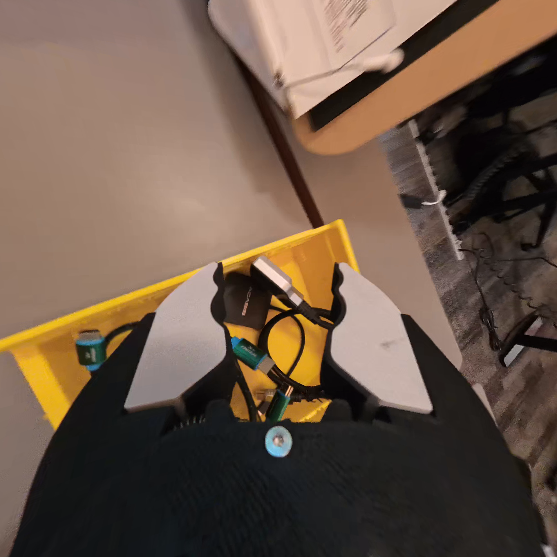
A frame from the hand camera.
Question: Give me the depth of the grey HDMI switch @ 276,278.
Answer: roughly 19.6 cm

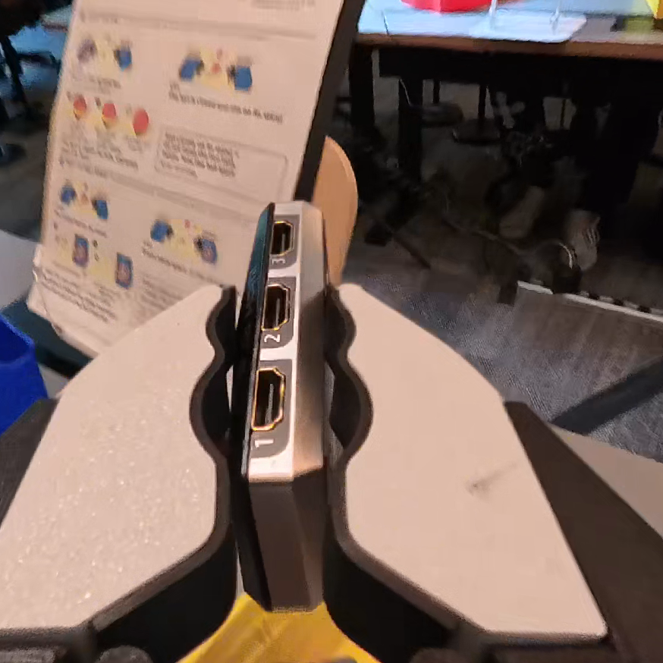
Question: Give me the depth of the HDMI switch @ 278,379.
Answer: roughly 11.7 cm

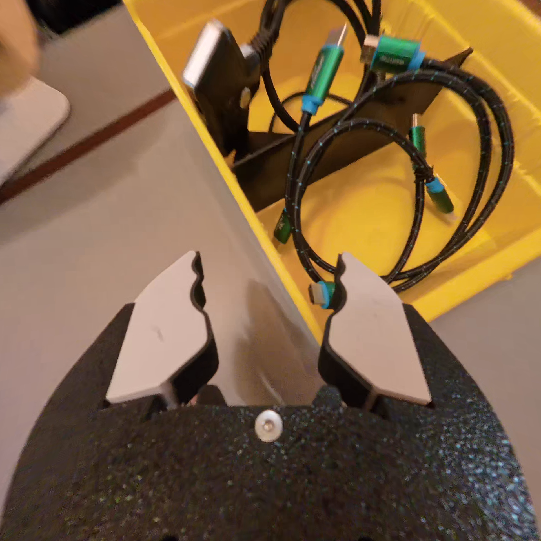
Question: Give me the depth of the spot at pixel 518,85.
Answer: roughly 15.3 cm

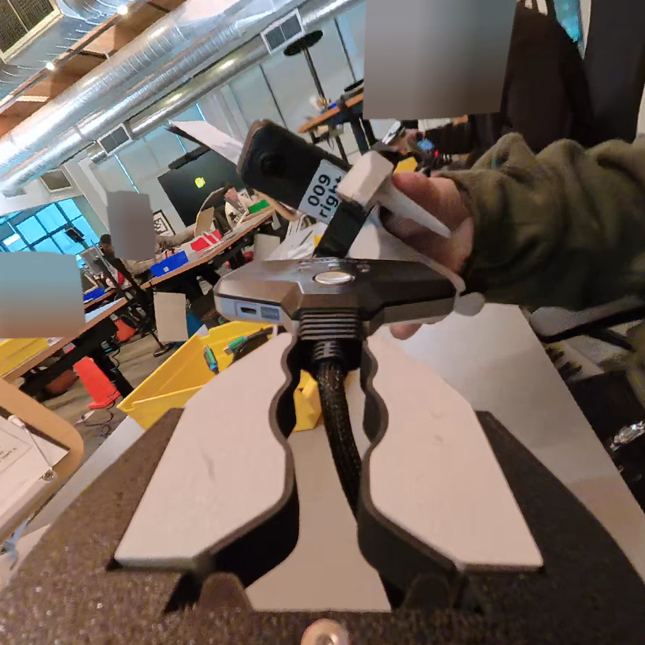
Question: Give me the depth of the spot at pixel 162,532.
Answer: roughly 6.3 cm

